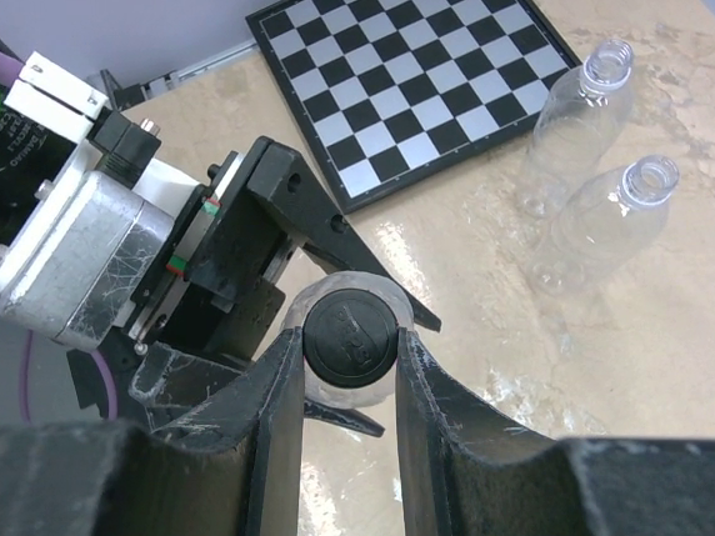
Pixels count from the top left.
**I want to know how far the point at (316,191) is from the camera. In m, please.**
0.194 m

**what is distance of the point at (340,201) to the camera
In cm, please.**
52.8 cm

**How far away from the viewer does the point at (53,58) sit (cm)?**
59.6 cm

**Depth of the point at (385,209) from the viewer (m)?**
0.541 m

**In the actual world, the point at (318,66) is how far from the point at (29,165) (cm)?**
46.7 cm

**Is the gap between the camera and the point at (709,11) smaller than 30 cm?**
no

